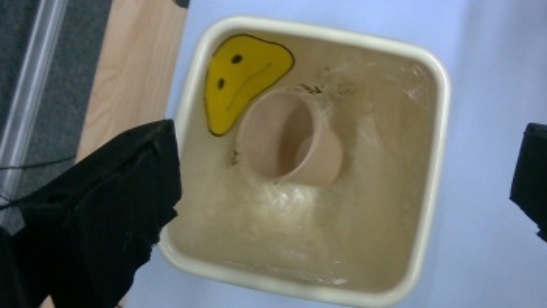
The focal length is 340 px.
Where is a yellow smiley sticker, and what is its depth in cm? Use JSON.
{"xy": [250, 63], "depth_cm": 24.5}
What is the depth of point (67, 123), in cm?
100.7
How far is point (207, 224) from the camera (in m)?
0.24
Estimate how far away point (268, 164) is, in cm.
32.9
